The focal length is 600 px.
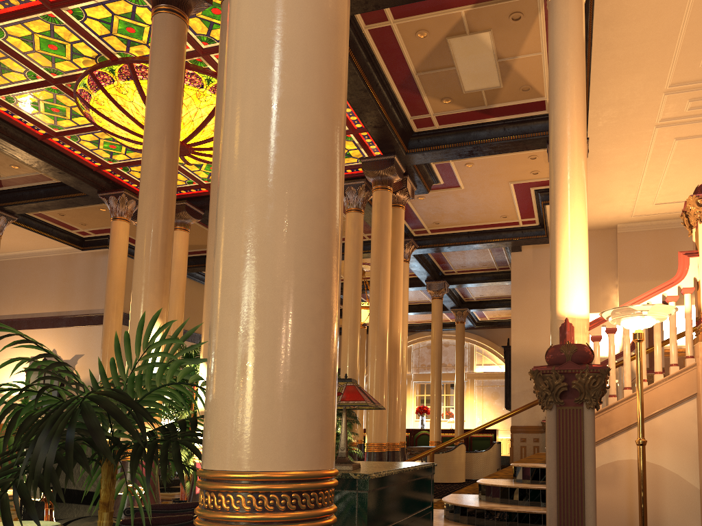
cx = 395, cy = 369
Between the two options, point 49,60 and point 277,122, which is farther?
point 49,60

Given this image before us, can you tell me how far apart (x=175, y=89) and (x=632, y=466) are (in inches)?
229

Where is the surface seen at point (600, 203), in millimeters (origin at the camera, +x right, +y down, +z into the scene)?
(4530, -3752, 13459)

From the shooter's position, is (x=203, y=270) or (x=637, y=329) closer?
(x=637, y=329)

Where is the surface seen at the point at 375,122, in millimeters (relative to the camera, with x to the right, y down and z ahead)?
(-406, -3850, 9287)

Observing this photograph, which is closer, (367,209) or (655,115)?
(655,115)

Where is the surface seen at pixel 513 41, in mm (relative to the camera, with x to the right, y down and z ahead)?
(1454, -4312, 7837)

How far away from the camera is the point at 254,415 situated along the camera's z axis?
146 centimetres

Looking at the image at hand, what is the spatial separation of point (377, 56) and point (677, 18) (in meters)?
3.86

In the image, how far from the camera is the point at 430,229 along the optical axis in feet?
49.0

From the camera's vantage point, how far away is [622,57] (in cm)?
832

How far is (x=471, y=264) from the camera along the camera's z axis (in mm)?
17909

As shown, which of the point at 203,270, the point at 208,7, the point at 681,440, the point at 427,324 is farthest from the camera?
the point at 427,324

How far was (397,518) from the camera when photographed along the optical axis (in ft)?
9.34

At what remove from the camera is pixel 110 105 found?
28.7ft

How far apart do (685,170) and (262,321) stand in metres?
12.5

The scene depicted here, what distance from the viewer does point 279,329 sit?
1.49 m

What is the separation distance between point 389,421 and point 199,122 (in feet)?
19.0

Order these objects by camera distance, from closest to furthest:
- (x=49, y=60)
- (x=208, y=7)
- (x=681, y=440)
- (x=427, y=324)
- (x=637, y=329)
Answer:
(x=637, y=329)
(x=681, y=440)
(x=208, y=7)
(x=49, y=60)
(x=427, y=324)

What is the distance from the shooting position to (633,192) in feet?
42.2

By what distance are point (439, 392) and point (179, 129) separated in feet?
42.8

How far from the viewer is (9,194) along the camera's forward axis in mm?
12746

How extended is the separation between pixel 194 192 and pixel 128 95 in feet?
13.8
